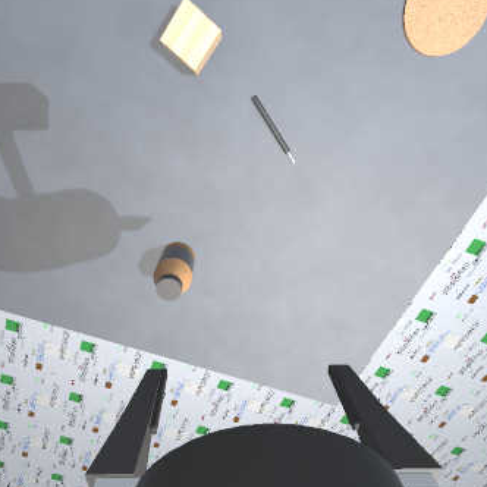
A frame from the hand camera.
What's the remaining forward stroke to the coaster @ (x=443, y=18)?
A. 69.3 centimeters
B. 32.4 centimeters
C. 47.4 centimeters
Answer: B
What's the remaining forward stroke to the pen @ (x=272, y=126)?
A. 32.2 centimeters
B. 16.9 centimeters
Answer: A
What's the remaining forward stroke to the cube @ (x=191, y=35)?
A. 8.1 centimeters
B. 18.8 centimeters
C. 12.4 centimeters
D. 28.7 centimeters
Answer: D
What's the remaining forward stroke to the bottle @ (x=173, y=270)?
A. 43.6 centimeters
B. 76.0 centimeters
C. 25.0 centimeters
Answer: C
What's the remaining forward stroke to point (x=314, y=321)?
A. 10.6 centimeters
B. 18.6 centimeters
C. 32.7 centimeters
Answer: C
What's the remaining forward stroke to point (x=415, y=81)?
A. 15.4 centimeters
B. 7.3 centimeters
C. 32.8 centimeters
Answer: C
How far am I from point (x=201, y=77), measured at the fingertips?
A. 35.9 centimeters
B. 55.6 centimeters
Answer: A
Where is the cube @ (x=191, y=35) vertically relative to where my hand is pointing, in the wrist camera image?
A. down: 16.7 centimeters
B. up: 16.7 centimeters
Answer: B
